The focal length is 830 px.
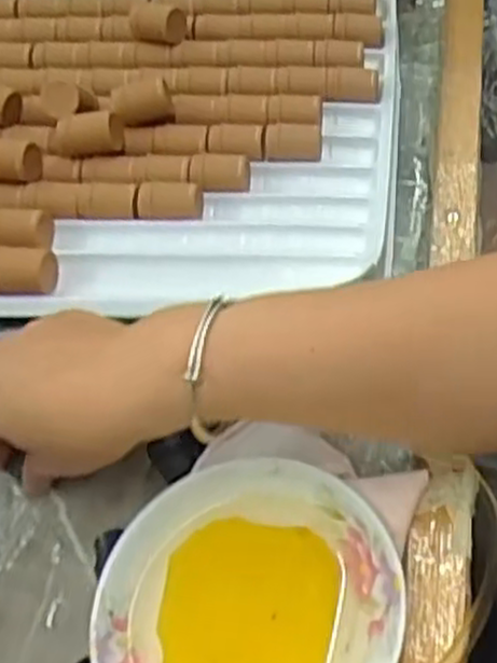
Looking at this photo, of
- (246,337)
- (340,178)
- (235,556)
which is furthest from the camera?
(340,178)

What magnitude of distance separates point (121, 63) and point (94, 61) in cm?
1.8

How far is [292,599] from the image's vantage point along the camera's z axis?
0.379 meters

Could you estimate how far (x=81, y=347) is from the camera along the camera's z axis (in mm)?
383

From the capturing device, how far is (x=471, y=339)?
34.4 centimetres

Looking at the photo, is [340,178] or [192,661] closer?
[192,661]

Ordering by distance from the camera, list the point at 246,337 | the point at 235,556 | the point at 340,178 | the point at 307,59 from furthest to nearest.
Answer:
the point at 307,59
the point at 340,178
the point at 235,556
the point at 246,337

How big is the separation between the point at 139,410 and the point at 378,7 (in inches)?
14.94

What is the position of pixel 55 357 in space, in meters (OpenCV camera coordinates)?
(-0.084, 0.010, 0.381)

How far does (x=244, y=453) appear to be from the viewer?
1.378 feet

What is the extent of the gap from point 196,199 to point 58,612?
0.230 metres

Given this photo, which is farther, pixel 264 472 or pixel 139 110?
pixel 139 110

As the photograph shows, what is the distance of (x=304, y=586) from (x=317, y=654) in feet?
0.092

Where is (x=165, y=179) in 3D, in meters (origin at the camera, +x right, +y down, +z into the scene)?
(-0.050, -0.093, 0.511)

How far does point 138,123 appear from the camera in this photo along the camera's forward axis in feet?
1.753

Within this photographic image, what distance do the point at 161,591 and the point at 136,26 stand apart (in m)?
0.382

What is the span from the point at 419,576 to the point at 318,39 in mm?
370

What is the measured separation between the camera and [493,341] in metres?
0.341

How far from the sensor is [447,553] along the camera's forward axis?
1.241ft

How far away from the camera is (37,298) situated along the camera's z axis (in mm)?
459

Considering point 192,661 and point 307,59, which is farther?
point 307,59

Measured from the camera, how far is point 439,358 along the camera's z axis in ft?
1.139

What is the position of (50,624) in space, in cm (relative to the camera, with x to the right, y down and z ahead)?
(-9.2, 13.7, 41.9)
